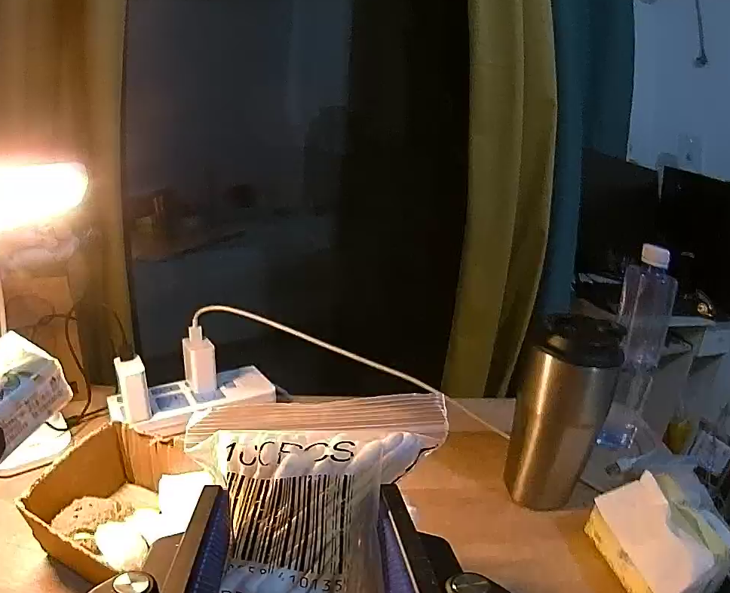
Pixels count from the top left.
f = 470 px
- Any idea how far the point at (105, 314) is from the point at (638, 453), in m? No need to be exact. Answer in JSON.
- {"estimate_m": 0.70}
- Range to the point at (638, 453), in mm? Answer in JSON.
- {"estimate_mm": 460}
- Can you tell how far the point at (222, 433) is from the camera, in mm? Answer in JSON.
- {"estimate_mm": 129}
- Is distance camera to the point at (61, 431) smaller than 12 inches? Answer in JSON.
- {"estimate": false}
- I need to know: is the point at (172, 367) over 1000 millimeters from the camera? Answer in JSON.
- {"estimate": false}
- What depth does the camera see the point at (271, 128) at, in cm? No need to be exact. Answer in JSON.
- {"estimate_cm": 83}
